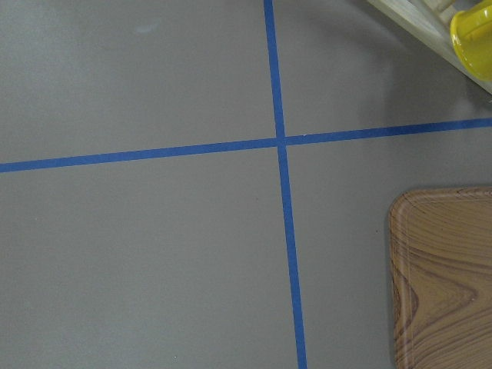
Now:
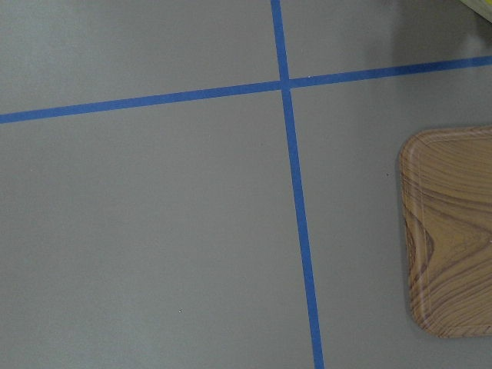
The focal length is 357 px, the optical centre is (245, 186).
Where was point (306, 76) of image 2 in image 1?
[301, 134]
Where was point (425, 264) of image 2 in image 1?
[410, 319]
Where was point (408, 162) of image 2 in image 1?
[396, 221]
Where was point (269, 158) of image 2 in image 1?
[264, 212]
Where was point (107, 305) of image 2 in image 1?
[105, 348]
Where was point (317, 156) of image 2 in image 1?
[310, 211]
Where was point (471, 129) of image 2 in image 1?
[458, 191]
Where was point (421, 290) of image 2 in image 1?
[405, 344]
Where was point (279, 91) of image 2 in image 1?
[275, 148]
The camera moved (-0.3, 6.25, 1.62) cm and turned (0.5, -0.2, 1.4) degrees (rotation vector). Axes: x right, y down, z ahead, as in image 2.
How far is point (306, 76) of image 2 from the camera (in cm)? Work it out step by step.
In image 1: (301, 134)
Lens distortion: small
Corrected for the turn = (301, 134) rotated by (-0.5, 0.2, -1.4) degrees = (301, 136)
Parallax in y = 136 - 76 = 60 px
Pixels from centre = 136 - 186 = -50 px
Depth = (focal length × move down - pixels from centre × move ahead) / parallax = (357 × 6.25 - (-50) × 1.62) / 60 = (2231.25 - (-81)) / 60 = 2312.25 / 60 = 38.5 cm
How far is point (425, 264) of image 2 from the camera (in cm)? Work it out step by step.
In image 1: (410, 319)
Lens distortion: small
Corrected for the turn = (410, 319) rotated by (-0.5, 0.2, -1.4) degrees = (415, 319)
Parallax in y = 319 - 264 = 55 px
Pixels from centre = 319 - 186 = 133 px
Depth = (focal length × move down - pixels from centre × move ahead) / parallax = (357 × 6.25 - 133 × 1.62) / 55 = (2231.25 - 215.46) / 55 = 2015.79 / 55 = 36.7 cm
